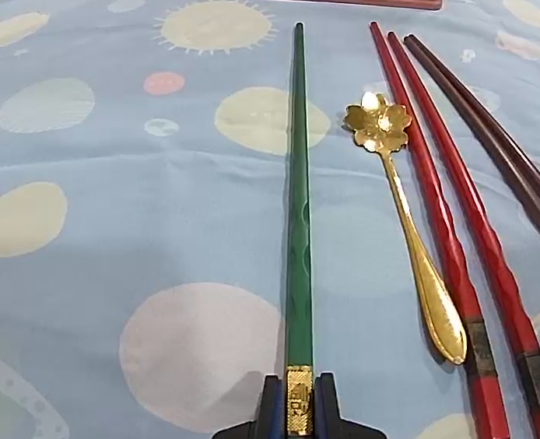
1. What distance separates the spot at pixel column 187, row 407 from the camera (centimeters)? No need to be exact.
12 centimeters
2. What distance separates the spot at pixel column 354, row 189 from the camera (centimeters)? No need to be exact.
17 centimeters
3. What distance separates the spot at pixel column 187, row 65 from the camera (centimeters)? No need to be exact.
23 centimeters
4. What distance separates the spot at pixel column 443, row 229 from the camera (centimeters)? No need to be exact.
16 centimeters
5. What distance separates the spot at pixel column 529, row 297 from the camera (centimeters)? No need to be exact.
14 centimeters
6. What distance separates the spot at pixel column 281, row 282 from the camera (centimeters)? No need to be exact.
15 centimeters
